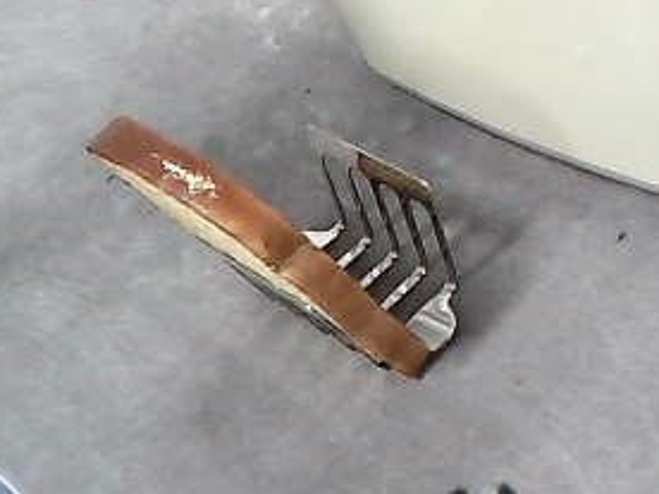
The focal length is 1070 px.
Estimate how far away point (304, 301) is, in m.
0.422
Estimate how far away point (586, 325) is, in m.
0.466
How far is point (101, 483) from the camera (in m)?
0.495
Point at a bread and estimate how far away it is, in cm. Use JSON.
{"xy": [216, 206], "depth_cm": 37.5}
